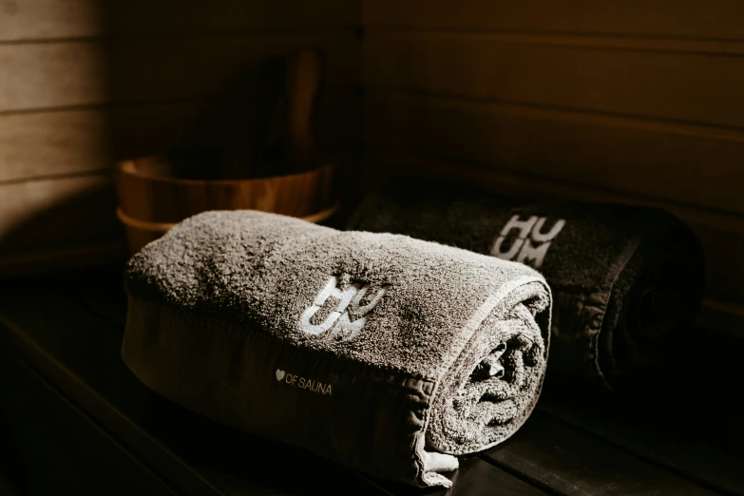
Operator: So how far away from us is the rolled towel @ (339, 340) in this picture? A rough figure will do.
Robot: Looks like 876 mm.
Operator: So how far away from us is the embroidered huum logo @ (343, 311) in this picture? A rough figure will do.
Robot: Looks like 899 mm.
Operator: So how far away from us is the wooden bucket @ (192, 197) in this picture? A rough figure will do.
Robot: Looks like 1154 mm.
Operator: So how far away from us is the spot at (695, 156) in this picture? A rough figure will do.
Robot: Looks like 1147 mm.
